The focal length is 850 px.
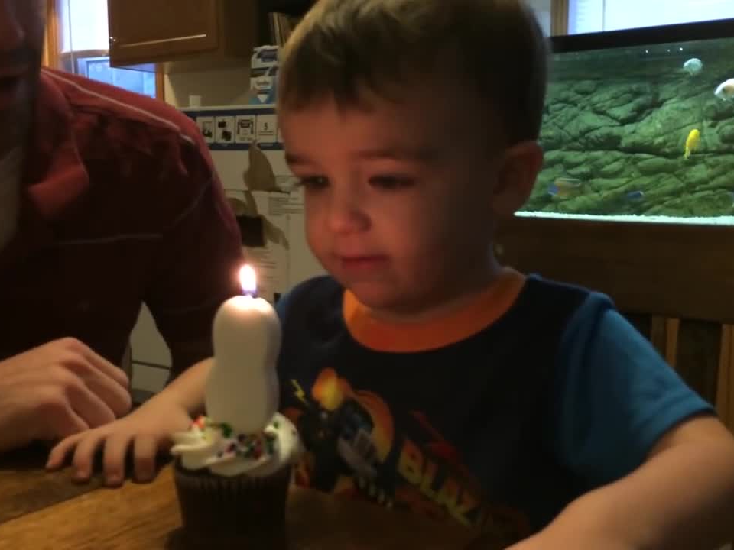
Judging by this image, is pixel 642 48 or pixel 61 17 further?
pixel 61 17

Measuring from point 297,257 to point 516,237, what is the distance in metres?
1.98

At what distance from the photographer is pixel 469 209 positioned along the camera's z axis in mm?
689

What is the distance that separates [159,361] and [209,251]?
2.31 metres

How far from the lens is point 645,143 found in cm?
330

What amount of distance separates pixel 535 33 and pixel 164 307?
26.0 inches

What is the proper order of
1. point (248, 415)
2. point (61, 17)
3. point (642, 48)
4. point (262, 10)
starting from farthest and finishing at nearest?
1. point (61, 17)
2. point (262, 10)
3. point (642, 48)
4. point (248, 415)

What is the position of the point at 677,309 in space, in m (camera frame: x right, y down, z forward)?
(0.34, 0.04, 0.93)

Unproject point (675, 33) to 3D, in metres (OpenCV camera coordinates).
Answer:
(1.01, -0.79, 2.77)

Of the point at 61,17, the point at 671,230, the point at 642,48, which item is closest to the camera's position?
the point at 671,230

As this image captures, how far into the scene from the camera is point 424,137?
65 centimetres

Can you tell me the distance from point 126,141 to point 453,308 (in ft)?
1.95

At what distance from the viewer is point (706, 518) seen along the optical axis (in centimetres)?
53

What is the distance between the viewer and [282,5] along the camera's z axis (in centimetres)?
368

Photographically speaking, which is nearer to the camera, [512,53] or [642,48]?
[512,53]

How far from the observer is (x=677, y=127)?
10.7 ft

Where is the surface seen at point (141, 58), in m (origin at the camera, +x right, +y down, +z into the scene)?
(-1.05, -1.01, 3.94)

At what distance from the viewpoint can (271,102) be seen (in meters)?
3.21

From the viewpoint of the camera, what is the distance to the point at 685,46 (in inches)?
116

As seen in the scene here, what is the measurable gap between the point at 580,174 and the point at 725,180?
54 centimetres

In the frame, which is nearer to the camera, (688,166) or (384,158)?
(384,158)

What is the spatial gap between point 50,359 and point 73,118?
418mm

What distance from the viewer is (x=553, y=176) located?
343 cm
